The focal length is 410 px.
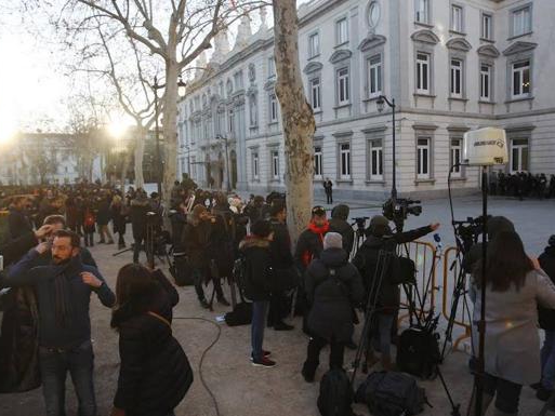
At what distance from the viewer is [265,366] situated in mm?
4791

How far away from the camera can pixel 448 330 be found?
457 centimetres

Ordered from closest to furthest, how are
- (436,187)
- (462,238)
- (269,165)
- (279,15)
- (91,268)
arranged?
(91,268), (462,238), (279,15), (436,187), (269,165)

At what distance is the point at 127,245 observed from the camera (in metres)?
13.2

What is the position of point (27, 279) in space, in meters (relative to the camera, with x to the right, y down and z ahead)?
(-2.01, 0.57, 3.27)

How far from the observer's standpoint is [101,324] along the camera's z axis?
20.6 ft

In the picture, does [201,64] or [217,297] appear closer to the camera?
[217,297]

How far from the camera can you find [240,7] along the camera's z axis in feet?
47.7

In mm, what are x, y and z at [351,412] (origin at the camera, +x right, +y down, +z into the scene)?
(651, 1815, 3663)

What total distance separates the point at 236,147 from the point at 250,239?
1439 inches

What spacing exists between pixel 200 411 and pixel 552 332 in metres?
3.39

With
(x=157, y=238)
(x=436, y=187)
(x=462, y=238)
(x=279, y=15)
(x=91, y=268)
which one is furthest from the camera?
(x=436, y=187)

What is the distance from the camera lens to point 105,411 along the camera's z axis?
3940mm

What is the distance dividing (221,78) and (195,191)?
106ft

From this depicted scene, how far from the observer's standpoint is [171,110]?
1520 cm

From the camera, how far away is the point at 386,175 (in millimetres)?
23745

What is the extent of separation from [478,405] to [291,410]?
164 cm

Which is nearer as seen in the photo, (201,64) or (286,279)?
(286,279)

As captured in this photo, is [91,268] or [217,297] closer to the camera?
[91,268]

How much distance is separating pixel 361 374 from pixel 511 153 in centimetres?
2660

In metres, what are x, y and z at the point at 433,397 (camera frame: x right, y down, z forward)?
(1.53, 1.86, 4.07)

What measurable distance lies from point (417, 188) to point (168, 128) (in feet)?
48.9

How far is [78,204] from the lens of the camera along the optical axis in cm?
1269
